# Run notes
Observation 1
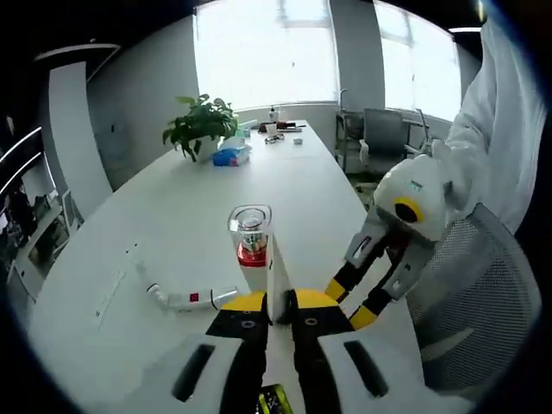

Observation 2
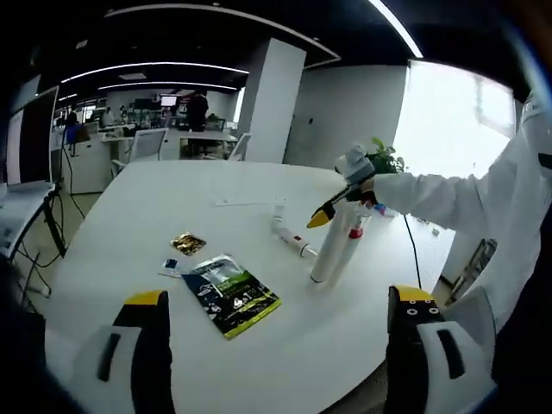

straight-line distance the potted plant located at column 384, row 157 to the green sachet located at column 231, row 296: 100.4 centimeters
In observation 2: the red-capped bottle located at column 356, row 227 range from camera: 29.9 centimeters
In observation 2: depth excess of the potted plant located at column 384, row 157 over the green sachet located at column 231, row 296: 60.9 centimeters
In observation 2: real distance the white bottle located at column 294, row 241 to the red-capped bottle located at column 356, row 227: 16.9 centimeters
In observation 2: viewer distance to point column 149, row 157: 146.0 centimeters
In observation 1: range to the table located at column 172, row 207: 51.3 centimeters
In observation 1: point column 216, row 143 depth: 81.2 centimeters
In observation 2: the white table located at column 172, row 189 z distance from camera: 59.6 centimeters
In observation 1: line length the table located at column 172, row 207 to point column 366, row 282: 56.2 centimeters
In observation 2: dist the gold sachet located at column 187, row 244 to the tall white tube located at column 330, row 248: 30.1 centimeters
